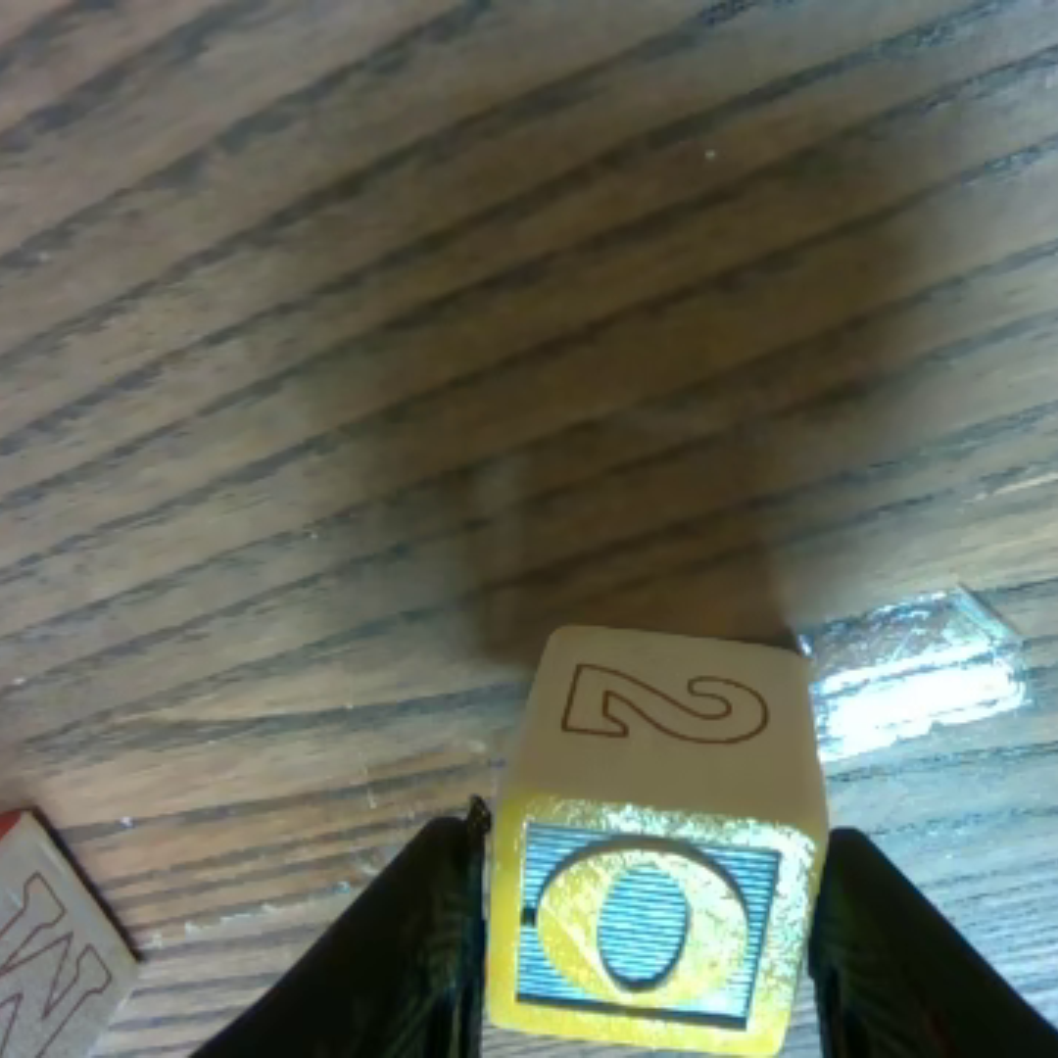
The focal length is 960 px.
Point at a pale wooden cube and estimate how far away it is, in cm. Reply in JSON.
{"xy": [662, 809], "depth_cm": 8.6}
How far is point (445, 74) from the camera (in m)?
0.088
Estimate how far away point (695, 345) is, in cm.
9.7
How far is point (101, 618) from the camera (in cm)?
11.4
